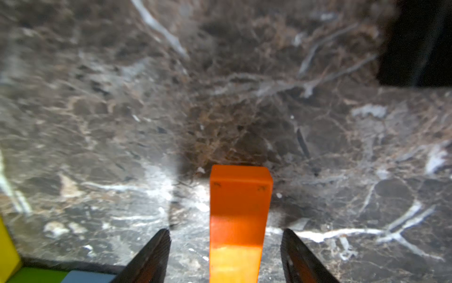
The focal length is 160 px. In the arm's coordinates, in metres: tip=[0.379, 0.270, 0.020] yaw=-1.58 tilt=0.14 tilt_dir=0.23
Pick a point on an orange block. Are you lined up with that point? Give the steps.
Orange block: at (239, 215)
Where the gripper would land: (224, 235)
Offset right in the image: about 0.008 m
Offset up in the image: about 0.023 m
Image right, in the arm's axes = (cos(yaw), sin(yaw)) = (cos(-1.58), sin(-1.58)) = (-0.009, -1.000)
Image up, in the arm's axes = (-sin(yaw), cos(yaw)) = (1.000, -0.009)
Move = offset right * image right + offset up * image up = 0.008 * (-0.009, -1.000) + 0.023 * (1.000, -0.009) = (0.023, -0.008) m
Goal = tip + move = (0.379, 0.270) + (0.023, -0.008) = (0.402, 0.262) m
Length of the move = sqrt(0.023^2 + (-0.008)^2) = 0.024 m
Lined up (within 0.02 m)? 0.024 >= 0.02, so no
